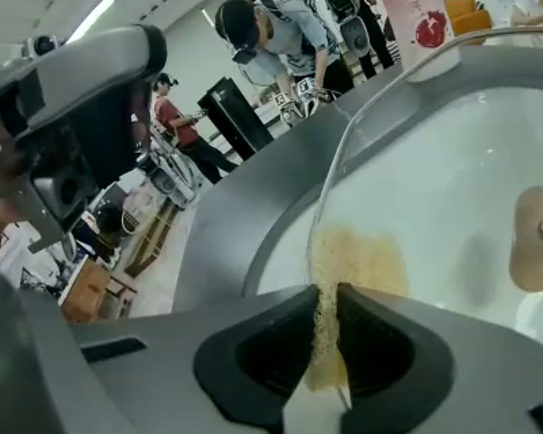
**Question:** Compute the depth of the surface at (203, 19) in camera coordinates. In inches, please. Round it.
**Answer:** 106in

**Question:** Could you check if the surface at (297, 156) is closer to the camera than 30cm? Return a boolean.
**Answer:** true

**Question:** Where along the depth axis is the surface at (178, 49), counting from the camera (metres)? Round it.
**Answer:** 3.00m

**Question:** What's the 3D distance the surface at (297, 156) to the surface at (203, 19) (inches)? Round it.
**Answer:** 171in

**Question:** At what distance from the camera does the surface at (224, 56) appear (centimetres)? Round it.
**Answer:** 314cm

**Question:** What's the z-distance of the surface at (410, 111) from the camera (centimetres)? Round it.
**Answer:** 14cm

